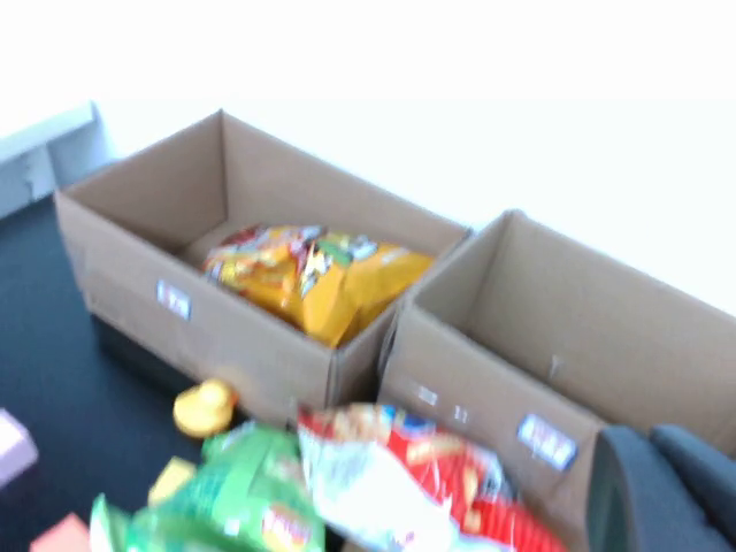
Between the boxes at pixel (505, 346) and the spot at pixel (69, 153), the nearer to the camera turns out to be the boxes at pixel (505, 346).
Between the spot at pixel (311, 73) and the spot at pixel (637, 52), the more distant from the lens is the spot at pixel (311, 73).
The spot at pixel (27, 41) has a depth from the camera of 88.3 cm.
The boxes at pixel (505, 346) lies at a distance from the spot at pixel (27, 41) of about 70.2 cm.
The distance separating the spot at pixel (138, 473) and the spot at pixel (311, 73) is roughly 38.9 cm.
